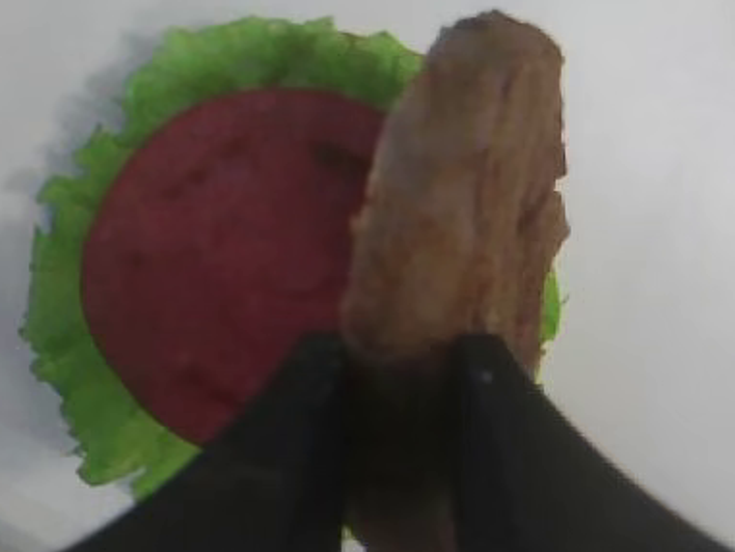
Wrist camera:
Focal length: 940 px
**Question:** The spot at (x=211, y=313) is how far from the camera?
**Answer:** ~0.211 metres.

**Question:** The brown patty located at (x=456, y=215) is how far from the camera?
**Answer:** ~0.114 metres.

**Question:** The spot at (x=14, y=288) is how far from the camera?
**Answer:** ~0.230 metres.

**Question:** The spot at (x=467, y=184) is how far from the camera?
**Answer:** ~0.115 metres.

**Question:** The spot at (x=668, y=400) is how far from the camera?
**Answer:** ~0.247 metres.

**Question:** The spot at (x=213, y=421) is how far from the camera?
**Answer:** ~0.217 metres.

**Question:** what depth is the spot at (x=660, y=143) at
**Answer:** ~0.238 metres.

**Question:** What distance separates the spot at (x=732, y=489) from the camera?
**Answer:** ~0.252 metres.

